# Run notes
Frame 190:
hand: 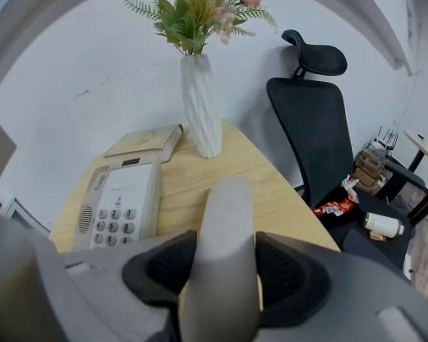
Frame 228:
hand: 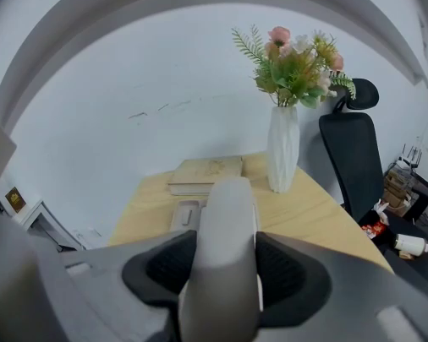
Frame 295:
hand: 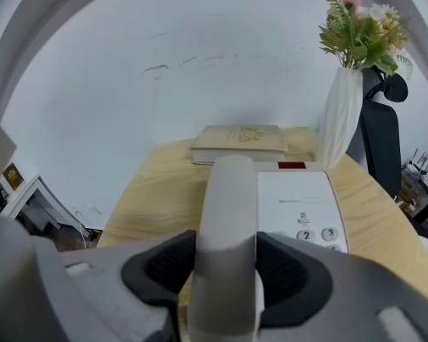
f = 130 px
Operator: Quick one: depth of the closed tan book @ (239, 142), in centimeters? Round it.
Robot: 29
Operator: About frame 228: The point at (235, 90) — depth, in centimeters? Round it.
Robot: 41
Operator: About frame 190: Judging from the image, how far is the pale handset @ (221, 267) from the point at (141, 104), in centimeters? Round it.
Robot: 53
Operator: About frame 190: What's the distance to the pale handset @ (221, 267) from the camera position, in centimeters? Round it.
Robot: 8
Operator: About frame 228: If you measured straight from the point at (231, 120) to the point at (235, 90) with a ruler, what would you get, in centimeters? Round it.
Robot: 11
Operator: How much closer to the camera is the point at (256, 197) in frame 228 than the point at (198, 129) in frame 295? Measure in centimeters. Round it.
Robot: 12
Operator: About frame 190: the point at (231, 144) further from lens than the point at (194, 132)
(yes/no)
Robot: Yes
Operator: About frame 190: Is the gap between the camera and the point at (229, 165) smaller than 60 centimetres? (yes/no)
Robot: Yes
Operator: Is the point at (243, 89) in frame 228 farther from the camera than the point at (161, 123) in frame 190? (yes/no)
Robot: No
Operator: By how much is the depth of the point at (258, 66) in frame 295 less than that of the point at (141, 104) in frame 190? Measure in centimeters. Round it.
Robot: 10
